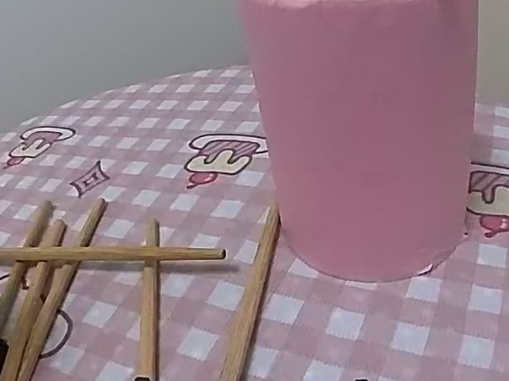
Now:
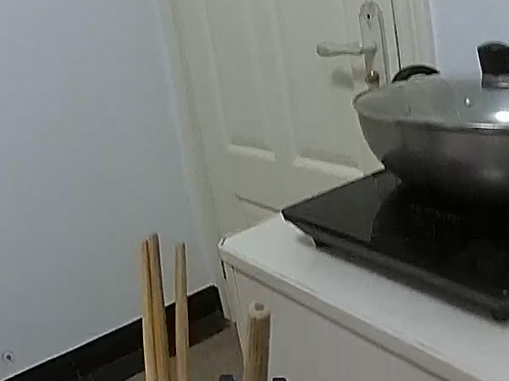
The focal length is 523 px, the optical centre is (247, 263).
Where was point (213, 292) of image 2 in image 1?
hidden
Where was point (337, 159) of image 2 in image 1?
out of view
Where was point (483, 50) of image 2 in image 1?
out of view
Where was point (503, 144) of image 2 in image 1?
out of view
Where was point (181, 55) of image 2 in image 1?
out of view
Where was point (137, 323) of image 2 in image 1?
hidden
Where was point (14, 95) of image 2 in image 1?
out of view
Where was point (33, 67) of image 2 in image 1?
out of view
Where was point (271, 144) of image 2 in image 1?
out of view
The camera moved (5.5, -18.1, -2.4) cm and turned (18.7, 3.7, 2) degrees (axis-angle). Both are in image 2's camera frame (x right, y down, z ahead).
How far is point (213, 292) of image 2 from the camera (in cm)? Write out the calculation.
In image 1: hidden, so can't triangulate
Estimated depth ≈ 190.9 cm
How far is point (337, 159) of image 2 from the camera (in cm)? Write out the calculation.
In image 1: out of view, so can't triangulate
Estimated depth ≈ 112.6 cm
